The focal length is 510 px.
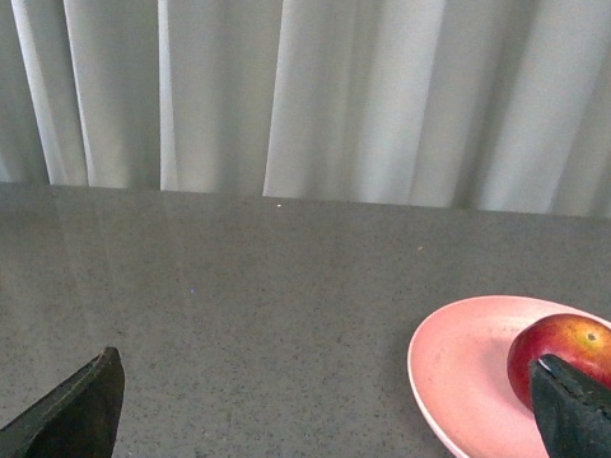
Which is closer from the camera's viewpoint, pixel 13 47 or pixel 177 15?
pixel 177 15

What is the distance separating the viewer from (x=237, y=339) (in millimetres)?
466

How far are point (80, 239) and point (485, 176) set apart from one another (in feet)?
1.812

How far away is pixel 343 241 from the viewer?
2.104 feet

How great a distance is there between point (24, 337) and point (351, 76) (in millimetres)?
491

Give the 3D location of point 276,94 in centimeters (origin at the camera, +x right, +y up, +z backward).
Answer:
(-3.7, 16.9, -65.3)

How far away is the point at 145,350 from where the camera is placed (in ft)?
1.468

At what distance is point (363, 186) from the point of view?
0.742m

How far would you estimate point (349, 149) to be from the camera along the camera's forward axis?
725 mm

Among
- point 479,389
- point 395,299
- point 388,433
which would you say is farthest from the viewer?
point 395,299

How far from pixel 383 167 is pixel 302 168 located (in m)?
0.112

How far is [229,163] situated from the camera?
2.435ft

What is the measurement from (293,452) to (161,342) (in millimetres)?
170

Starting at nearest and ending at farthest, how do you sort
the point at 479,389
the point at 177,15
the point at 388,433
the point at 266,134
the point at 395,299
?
the point at 388,433 < the point at 479,389 < the point at 395,299 < the point at 177,15 < the point at 266,134

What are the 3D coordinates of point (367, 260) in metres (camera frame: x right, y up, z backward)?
(0.072, -0.037, -0.603)

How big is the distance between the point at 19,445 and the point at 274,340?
1.330 feet

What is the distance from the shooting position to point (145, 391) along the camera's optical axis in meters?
0.403

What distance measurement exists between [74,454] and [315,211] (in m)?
0.646

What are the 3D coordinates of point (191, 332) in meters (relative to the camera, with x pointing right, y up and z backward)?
(-0.108, -0.098, -0.472)

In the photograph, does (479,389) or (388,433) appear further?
(479,389)

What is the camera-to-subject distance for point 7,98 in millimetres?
706

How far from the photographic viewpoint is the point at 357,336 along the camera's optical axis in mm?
476

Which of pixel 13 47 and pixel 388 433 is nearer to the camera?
pixel 388 433
